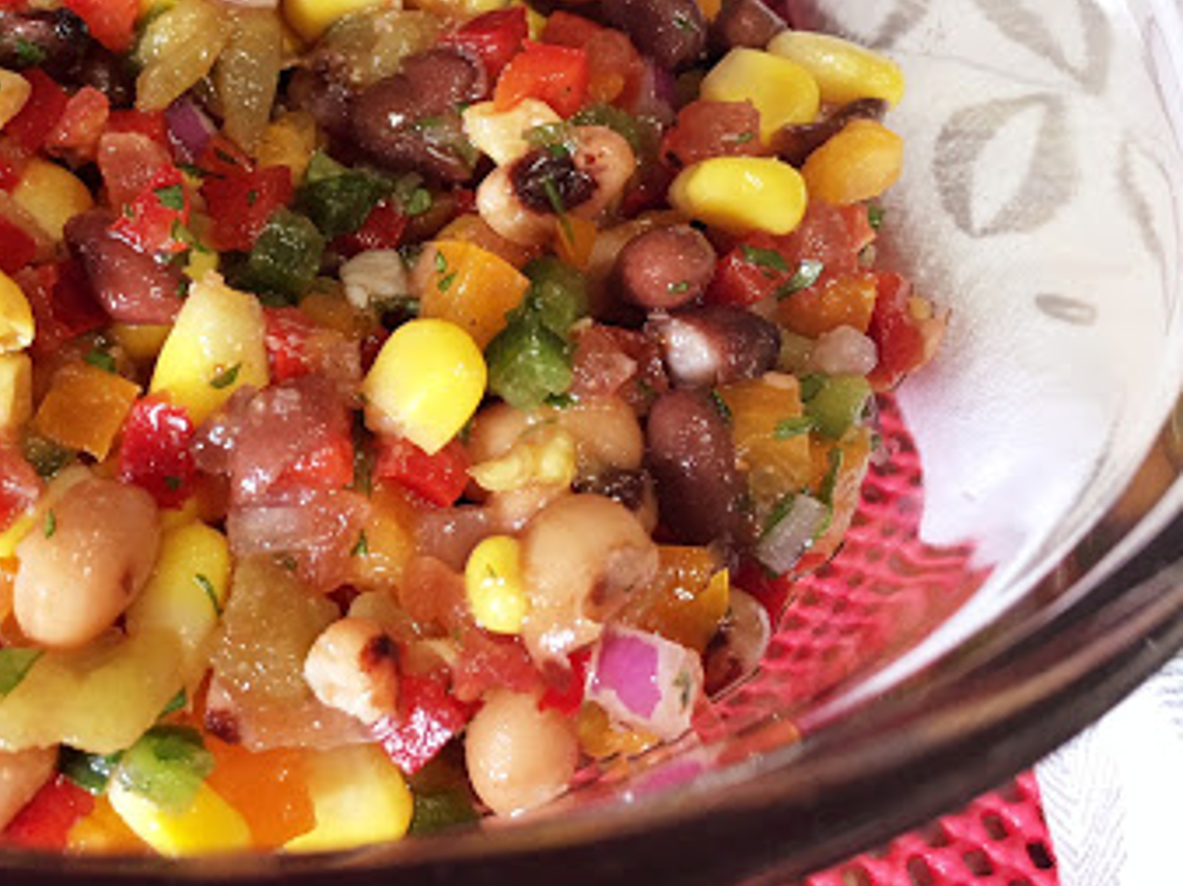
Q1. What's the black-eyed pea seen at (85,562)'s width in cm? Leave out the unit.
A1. 0.7

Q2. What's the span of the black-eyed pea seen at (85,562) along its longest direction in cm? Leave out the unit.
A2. 1.1

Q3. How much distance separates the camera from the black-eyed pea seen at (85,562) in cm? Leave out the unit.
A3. 14.4

